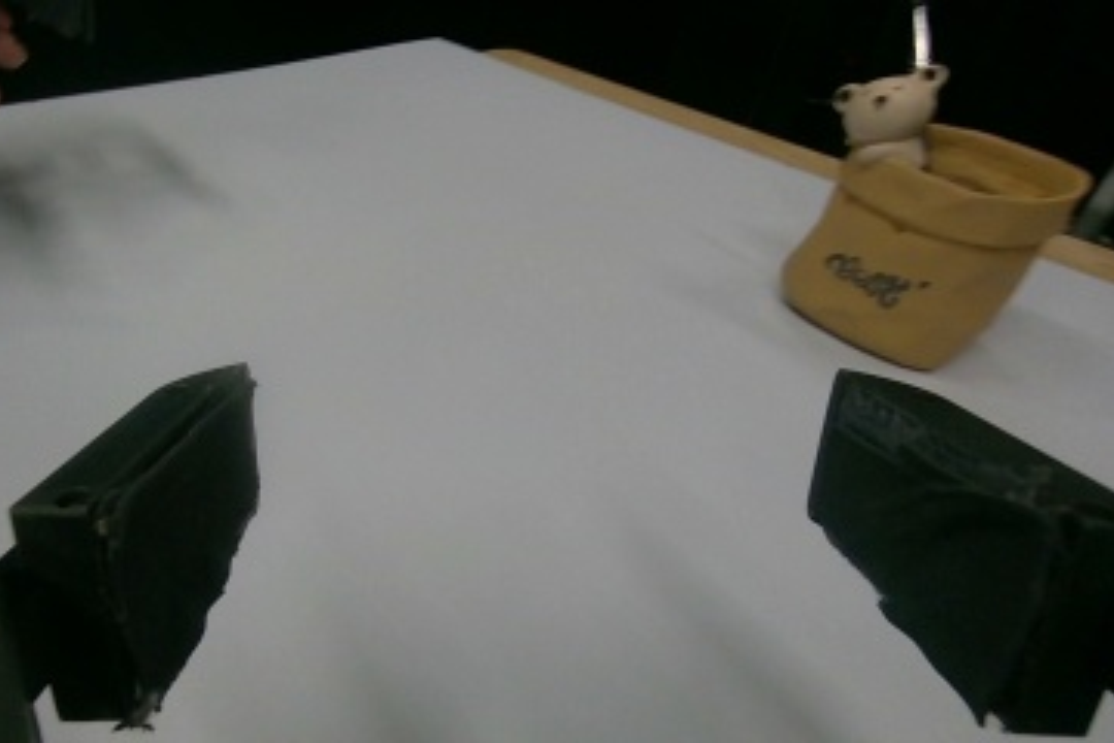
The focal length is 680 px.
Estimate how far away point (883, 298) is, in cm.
26.7
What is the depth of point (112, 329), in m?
0.286
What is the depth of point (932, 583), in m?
0.072
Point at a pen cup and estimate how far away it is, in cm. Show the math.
Position in the image: (911, 258)
Edges: (865, 349), (989, 135)
Size in the image = sqrt((989 - 865)**2 + (349 - 135)**2) = 247 px
Real size ~ 10.0 cm
Depth = focal length * real size / size in the image = 680 * 10.0 / 247 = 27.5 cm
